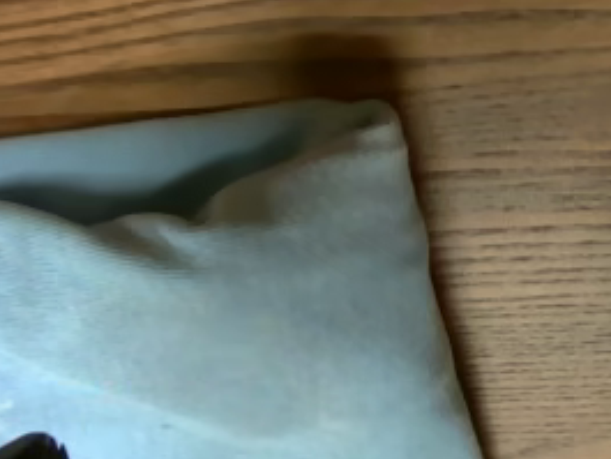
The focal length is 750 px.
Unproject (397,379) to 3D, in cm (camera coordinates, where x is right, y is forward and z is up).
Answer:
(2.2, 17.4, -3.5)

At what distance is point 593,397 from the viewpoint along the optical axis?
20.1 cm

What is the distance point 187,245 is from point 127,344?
3.2 cm

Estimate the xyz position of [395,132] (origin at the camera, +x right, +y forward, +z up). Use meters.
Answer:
(0.020, 0.163, 0.021)

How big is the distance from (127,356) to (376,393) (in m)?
0.057

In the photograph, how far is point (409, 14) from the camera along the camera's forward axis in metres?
0.163

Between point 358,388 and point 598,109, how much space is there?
0.085 m

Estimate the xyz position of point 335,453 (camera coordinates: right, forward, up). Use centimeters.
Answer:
(0.8, 18.8, -5.5)

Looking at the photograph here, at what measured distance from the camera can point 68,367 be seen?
0.186 m

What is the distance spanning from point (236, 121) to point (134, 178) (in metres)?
0.031

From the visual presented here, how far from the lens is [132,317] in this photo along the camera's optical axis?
0.172m

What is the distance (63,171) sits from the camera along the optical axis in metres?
0.197

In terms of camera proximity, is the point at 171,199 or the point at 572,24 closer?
the point at 572,24

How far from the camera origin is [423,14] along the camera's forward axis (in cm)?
16.3

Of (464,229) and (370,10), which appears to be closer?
(370,10)

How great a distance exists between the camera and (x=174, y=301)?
0.166 meters

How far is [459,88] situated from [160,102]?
7.3 centimetres

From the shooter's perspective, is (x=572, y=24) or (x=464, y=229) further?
(x=464, y=229)

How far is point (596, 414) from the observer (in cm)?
20.4

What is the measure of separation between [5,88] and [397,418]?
0.126 meters

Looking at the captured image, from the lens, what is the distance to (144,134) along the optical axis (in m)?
0.189
